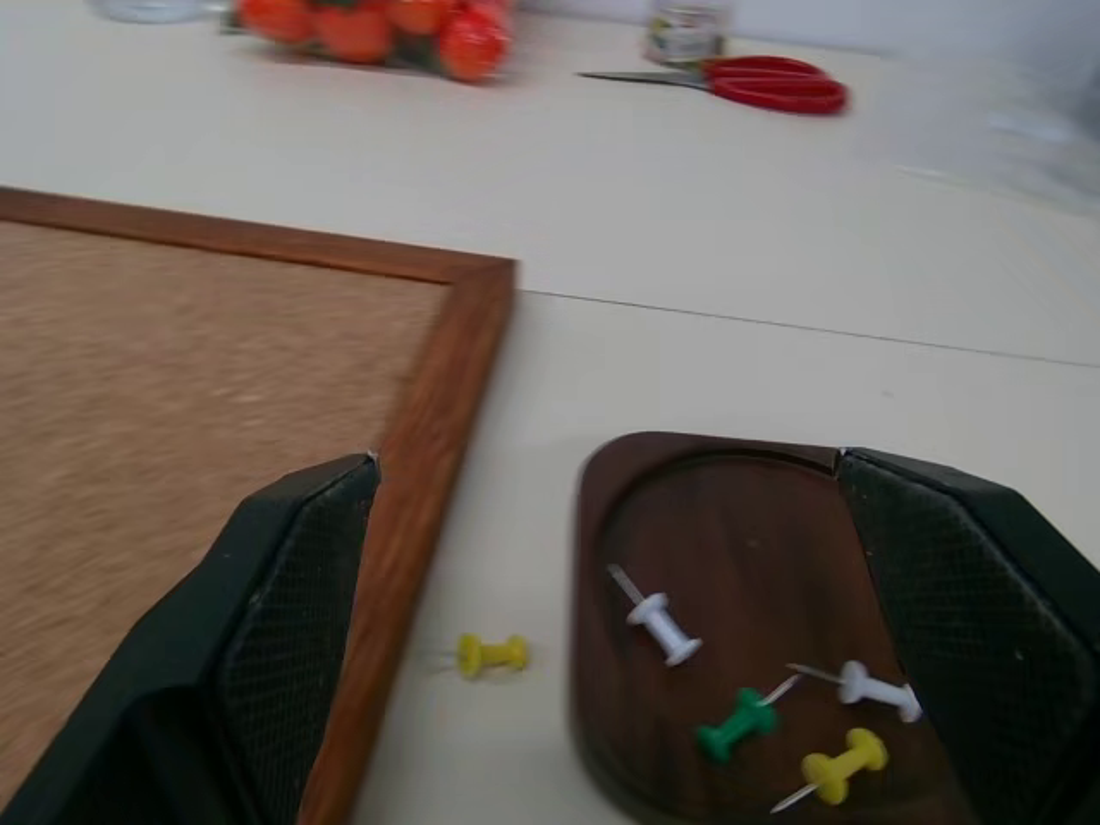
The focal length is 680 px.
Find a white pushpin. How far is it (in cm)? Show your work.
Pixel: (650, 609)
Edge pixels: (609, 568), (689, 655)
Span in pixels = sqrt((689 - 609)^2 + (655 - 568)^2) = 118 px
Real span: about 2.5 cm
Distance = focal length * real span / span in pixels = 680 * 2.5 / 118 = 14.4 cm
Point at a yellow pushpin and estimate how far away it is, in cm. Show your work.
Pixel: (475, 653)
Edge pixels: (458, 656), (526, 656)
Span in pixels = 526 - 458 = 68 px
Real span: about 1.4 cm
Distance = focal length * real span / span in pixels = 680 * 1.4 / 68 = 14.0 cm
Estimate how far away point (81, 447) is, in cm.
15.7
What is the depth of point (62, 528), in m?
0.141
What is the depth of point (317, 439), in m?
0.165
